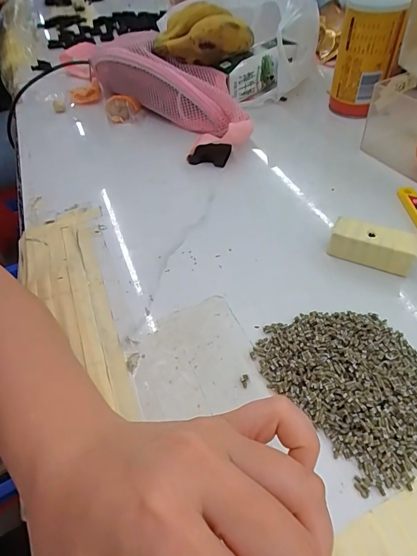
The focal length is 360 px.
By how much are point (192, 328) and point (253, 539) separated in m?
0.164

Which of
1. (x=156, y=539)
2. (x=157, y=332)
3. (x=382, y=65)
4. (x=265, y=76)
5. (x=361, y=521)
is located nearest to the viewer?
(x=156, y=539)

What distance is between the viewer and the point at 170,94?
0.438m

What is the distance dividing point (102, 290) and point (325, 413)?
0.191 meters

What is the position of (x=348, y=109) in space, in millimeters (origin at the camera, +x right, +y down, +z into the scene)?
(177, -212, 448)

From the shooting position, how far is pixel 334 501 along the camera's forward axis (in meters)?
0.195

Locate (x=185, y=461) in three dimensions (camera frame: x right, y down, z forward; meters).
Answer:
(-0.008, 0.061, 0.121)

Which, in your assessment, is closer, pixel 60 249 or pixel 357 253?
pixel 357 253

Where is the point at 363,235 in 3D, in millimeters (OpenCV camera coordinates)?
(123, -34, 284)

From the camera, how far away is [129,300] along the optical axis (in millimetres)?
290

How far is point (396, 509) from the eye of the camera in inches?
7.51

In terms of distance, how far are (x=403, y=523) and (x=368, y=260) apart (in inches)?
6.90

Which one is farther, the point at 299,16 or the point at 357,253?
the point at 299,16

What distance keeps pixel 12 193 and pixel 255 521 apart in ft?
3.221

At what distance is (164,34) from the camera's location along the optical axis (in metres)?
0.446

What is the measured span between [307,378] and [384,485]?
2.61 inches

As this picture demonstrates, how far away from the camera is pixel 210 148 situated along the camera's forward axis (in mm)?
393

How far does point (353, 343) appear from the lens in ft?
0.810

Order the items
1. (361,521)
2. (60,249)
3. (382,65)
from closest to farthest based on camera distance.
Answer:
(361,521) < (60,249) < (382,65)

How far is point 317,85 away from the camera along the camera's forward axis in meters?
0.496

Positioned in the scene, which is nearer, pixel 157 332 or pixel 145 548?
pixel 145 548

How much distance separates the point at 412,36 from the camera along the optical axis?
0.354 m

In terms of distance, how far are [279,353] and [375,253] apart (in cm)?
11.6
